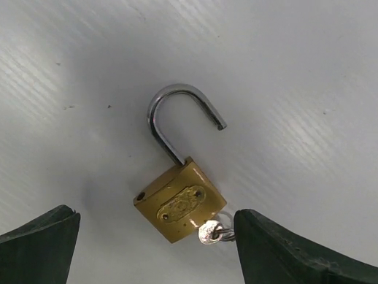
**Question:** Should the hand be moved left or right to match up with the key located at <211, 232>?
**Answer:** right

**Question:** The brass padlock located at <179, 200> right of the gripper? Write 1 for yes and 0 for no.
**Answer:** 1

